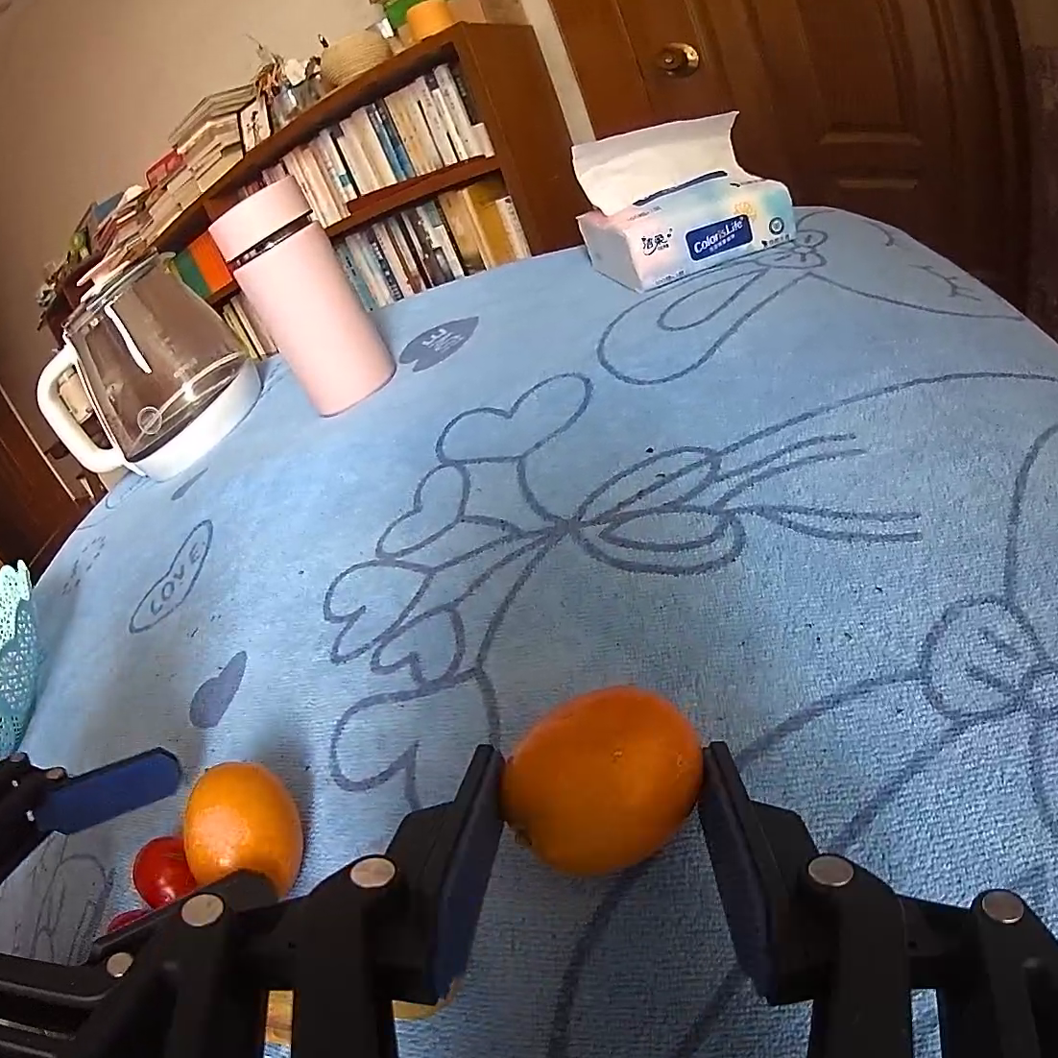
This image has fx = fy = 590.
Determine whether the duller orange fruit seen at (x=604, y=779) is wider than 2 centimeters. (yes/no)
yes

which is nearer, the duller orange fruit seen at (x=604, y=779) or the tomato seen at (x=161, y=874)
the duller orange fruit

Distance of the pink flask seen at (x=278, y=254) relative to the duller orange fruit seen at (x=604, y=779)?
around 347 millimeters

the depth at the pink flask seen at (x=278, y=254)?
around 265 millimeters

